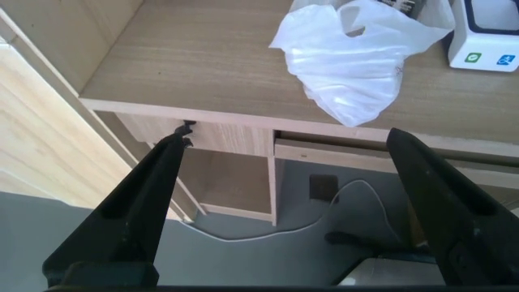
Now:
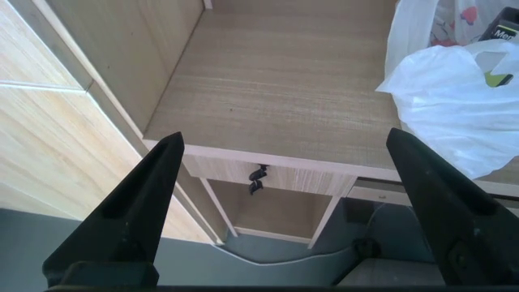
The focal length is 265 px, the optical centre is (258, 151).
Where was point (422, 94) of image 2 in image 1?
[299, 46]
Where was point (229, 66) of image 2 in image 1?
[165, 38]
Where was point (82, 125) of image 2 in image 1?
[19, 82]
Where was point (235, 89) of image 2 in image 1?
[167, 57]
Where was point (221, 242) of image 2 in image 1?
[190, 220]
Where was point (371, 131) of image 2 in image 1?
[279, 89]
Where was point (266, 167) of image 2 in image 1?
[193, 124]
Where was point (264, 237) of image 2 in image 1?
[232, 215]
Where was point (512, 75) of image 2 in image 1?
[364, 26]
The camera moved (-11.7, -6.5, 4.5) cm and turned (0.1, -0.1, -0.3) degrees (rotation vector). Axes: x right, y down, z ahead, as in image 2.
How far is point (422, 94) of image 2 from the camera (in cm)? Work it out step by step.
Match in image 1: (299, 46)
Lens distortion: small
Without the rotation = (299, 46) rotated by (-0.1, 0.1, 0.3) degrees = (300, 47)
Shift in x = 300 − 422 = -122 px
Pixels from centre = 300 − 258 = 42 px
Depth = (focal length × move right − pixels from centre × move ahead) / shift = (265 × (-11.7) − 42 × 4.5) / (-122) = (-3100.5 − 189) / (-122) = -3289.5 / (-122) = 27.0 cm
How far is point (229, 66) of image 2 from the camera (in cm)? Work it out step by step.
Match in image 1: (165, 38)
Lens distortion: small
Without the rotation = (165, 38) rotated by (-0.1, 0.1, 0.3) degrees = (166, 38)
Shift in x = 166 − 229 = -63 px
Pixels from centre = 166 − 258 = -92 px
Depth = (focal length × move right − pixels from centre × move ahead) / shift = (265 × (-11.7) − (-92) × 4.5) / (-63) = (-3100.5 − (-414)) / (-63) = -2686.5 / (-63) = 42.6 cm
